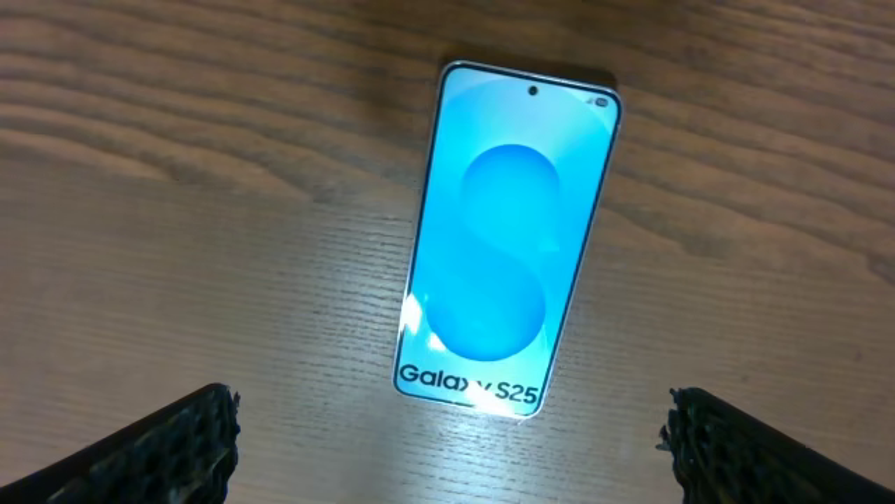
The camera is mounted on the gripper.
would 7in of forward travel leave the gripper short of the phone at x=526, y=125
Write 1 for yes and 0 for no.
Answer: 0
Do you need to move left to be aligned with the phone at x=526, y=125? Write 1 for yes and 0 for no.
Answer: 0
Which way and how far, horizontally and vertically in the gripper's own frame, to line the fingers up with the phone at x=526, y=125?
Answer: 1.1in to the right and 1.6in up
